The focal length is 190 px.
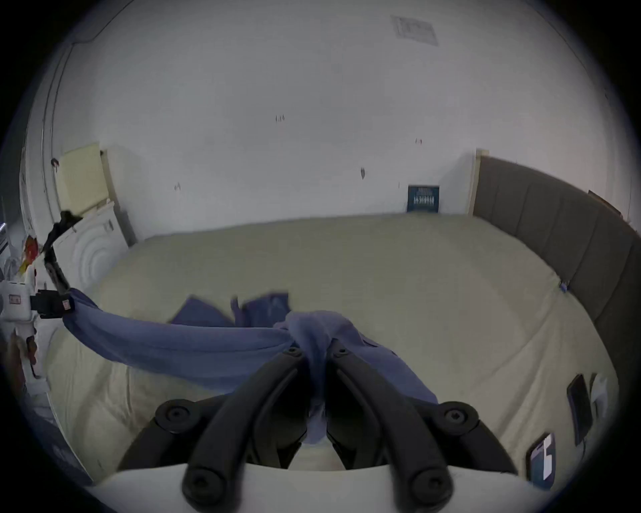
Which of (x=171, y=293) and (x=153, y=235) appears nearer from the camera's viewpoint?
(x=171, y=293)

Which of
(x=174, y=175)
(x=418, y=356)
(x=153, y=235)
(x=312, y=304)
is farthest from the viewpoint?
(x=153, y=235)

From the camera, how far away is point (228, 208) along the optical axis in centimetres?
87.8

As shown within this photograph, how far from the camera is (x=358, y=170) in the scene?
0.777 meters

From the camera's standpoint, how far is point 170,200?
84.8 cm

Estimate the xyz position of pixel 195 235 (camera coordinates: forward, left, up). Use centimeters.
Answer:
(84.0, 64.4, 11.2)

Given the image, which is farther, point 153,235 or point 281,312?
point 153,235

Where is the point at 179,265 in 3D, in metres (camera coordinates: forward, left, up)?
(0.574, 0.517, -0.031)

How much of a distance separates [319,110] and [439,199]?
711mm

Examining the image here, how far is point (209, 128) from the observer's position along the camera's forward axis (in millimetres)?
662

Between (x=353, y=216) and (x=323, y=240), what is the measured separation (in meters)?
0.244

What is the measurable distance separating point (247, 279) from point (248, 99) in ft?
2.539

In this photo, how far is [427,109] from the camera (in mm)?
596

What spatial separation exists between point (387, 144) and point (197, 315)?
0.913 meters

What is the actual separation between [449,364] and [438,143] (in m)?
0.906

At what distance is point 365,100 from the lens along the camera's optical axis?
1.998ft

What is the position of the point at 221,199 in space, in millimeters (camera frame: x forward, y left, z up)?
(855, 502, 290)

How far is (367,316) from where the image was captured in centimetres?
33.2

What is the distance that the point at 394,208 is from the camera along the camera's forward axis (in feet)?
2.825

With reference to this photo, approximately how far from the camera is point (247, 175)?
0.793m

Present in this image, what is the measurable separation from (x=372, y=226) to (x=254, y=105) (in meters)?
0.730

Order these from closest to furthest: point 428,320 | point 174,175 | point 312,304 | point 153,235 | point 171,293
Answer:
point 428,320 < point 312,304 < point 171,293 < point 174,175 < point 153,235

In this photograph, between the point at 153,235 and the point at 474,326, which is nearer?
the point at 474,326
